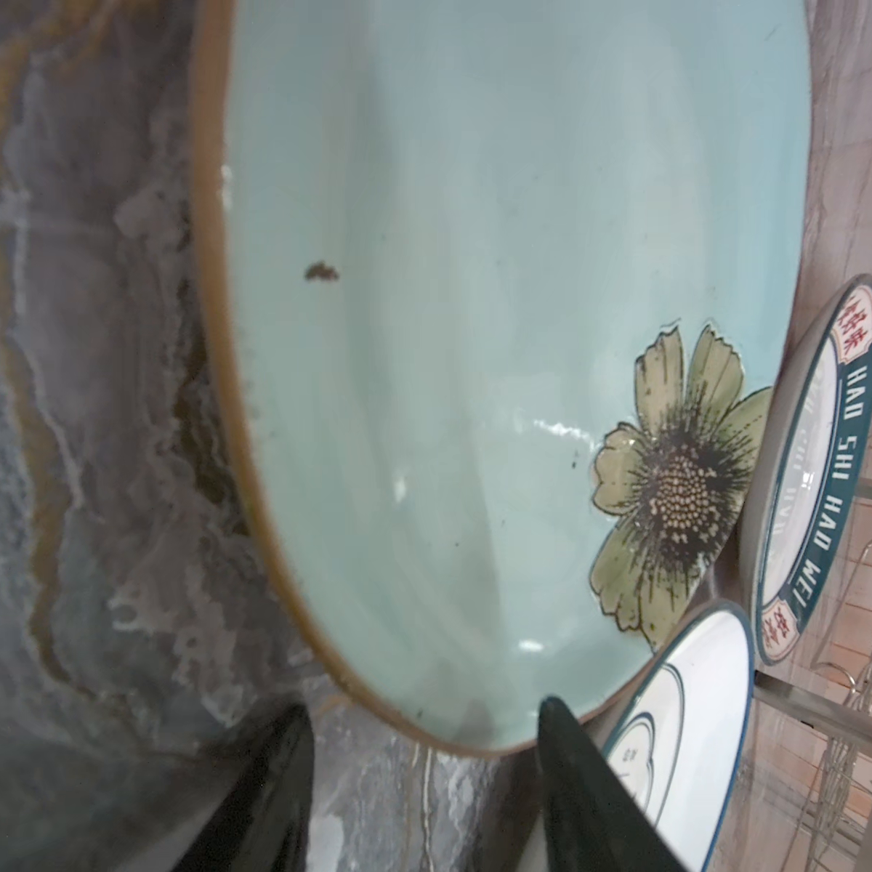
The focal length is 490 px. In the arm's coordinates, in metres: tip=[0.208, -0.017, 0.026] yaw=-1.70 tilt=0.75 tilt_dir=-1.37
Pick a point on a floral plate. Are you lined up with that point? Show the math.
Floral plate: at (498, 195)
Where the gripper would land if lowered straight down: (426, 722)
Error right in the image: about 0.022 m
Error up in the image: about 0.093 m
Image right, in the arm's axes = (cos(yaw), sin(yaw)) = (cos(-1.70), sin(-1.70)) = (-0.129, -0.992)
Image up, in the arm's axes = (-sin(yaw), cos(yaw)) = (0.992, -0.129)
Move = error right * image right + error up * image up = 0.022 * (-0.129, -0.992) + 0.093 * (0.992, -0.129) = (0.089, -0.034) m
Goal = tip + move = (0.208, -0.017) + (0.089, -0.034) = (0.297, -0.051) m
Distance to move = sqrt(0.089^2 + (-0.034)^2) = 0.095 m
Lined up (within 0.02 m)? 0.095 >= 0.02, so no
